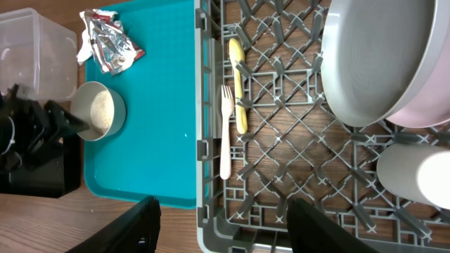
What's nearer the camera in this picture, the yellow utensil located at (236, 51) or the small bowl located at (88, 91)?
yellow utensil
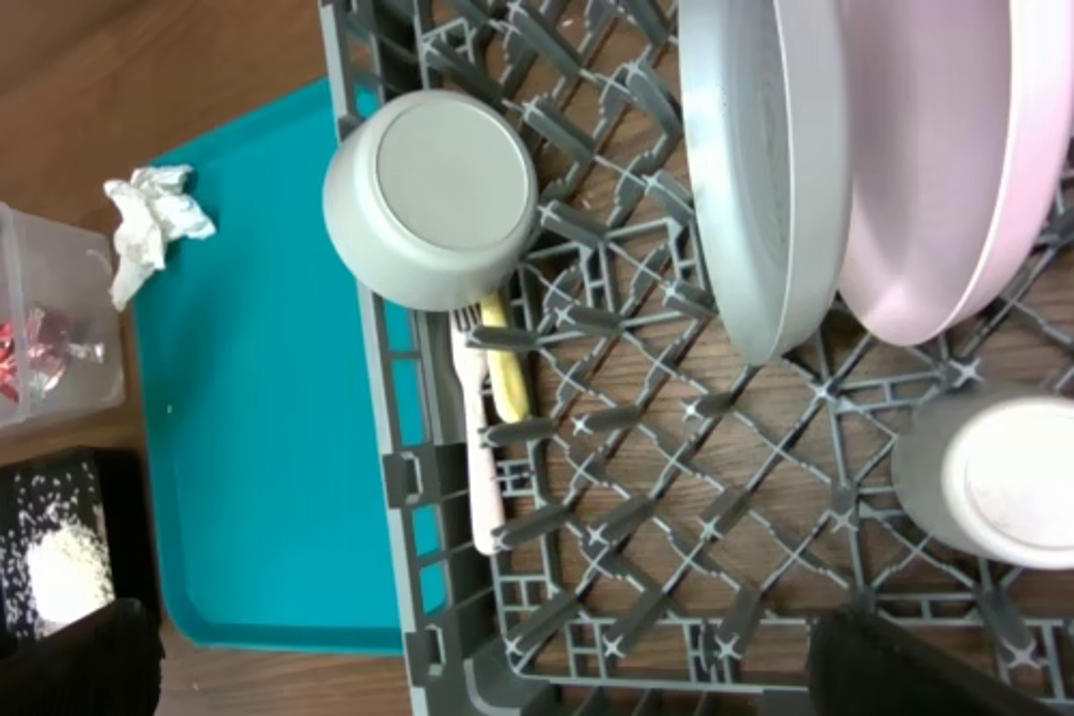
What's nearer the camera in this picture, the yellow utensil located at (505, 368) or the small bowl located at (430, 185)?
small bowl
